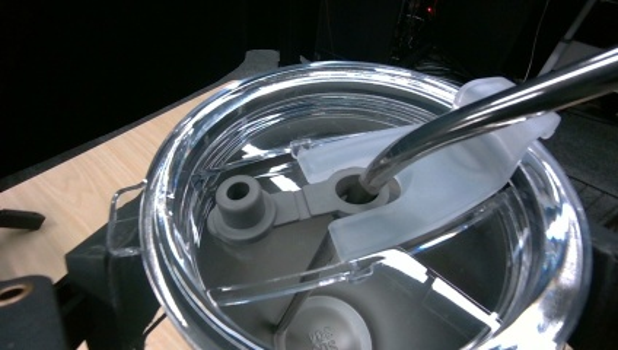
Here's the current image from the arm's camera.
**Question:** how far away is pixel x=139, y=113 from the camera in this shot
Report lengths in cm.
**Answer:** 111.3 cm

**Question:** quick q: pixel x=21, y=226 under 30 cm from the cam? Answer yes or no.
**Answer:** no

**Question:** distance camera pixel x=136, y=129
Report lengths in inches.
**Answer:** 20.6 in

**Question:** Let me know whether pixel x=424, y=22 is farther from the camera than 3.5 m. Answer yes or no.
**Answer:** no

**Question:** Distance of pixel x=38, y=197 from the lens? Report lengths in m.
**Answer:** 0.428 m

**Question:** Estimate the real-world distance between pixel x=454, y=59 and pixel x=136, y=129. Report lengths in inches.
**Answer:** 71.7 in

